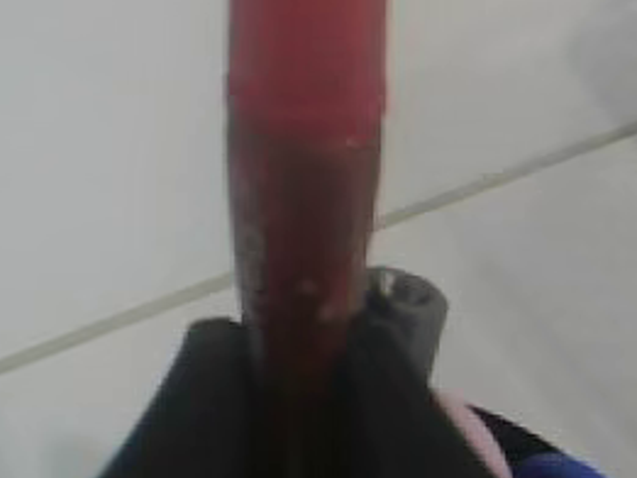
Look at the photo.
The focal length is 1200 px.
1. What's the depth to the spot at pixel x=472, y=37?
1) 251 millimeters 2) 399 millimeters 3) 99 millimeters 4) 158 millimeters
2
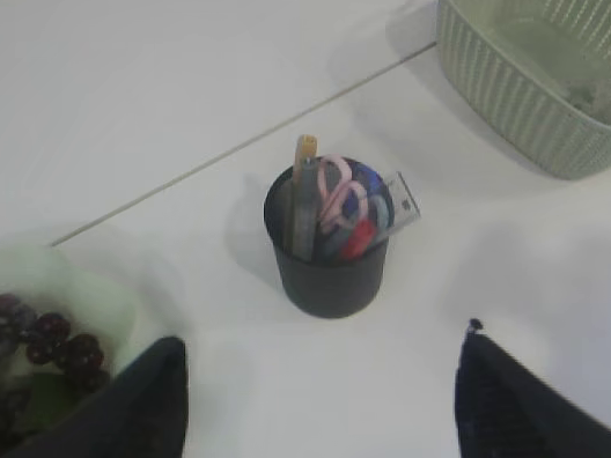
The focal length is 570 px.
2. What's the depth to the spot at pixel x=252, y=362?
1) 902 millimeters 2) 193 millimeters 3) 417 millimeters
3
